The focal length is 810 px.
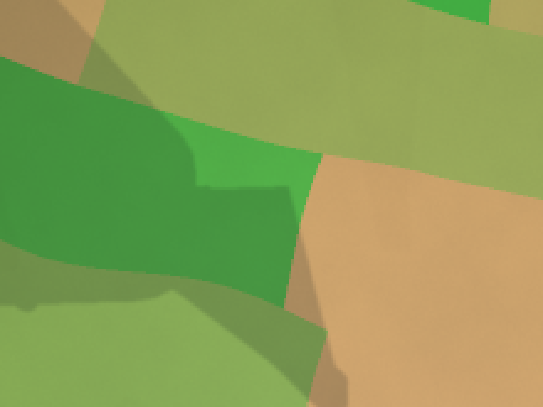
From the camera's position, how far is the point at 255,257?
7.94 inches

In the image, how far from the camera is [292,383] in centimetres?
20.0

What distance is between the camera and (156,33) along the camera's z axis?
0.205 m

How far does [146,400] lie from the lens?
200mm

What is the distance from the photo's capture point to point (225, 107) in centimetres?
20.4

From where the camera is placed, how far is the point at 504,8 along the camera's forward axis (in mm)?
205

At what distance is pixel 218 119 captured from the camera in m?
0.204

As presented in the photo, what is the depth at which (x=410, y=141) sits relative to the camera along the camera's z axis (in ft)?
0.667

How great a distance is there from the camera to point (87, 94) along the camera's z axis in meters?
0.205
